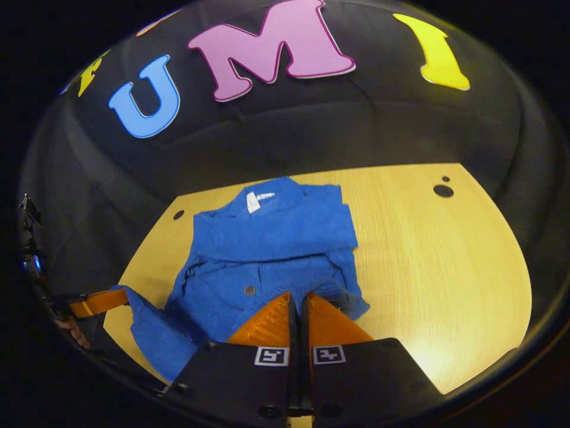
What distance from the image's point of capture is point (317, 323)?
9.1cm

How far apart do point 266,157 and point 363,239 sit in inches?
15.27

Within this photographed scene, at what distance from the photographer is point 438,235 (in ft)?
0.918

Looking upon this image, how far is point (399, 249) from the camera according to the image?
11.61 inches

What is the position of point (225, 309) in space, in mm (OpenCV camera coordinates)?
(-114, 201, 303)

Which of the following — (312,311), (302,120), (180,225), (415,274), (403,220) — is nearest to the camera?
(312,311)

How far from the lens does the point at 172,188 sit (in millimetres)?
726

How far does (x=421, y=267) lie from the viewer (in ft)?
0.825

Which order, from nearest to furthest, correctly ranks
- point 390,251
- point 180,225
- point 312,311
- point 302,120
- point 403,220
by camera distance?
point 312,311, point 390,251, point 403,220, point 302,120, point 180,225

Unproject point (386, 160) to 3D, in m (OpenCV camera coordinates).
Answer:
(0.299, -0.182, 0.484)

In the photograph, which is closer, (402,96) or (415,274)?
(415,274)

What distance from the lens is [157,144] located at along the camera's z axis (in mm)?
526

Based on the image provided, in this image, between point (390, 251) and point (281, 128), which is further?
point (281, 128)

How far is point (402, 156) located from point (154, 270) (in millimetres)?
837

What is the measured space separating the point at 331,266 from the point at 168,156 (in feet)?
2.216

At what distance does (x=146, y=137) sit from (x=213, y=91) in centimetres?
33.9

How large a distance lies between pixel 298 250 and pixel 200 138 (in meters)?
0.479

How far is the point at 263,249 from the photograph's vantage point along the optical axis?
38.6 cm

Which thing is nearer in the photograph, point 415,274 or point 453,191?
point 415,274

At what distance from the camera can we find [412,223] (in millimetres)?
326

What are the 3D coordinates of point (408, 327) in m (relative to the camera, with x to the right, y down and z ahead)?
(0.180, 0.191, 0.185)

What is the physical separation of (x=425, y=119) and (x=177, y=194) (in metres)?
0.965

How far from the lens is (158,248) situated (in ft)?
1.760
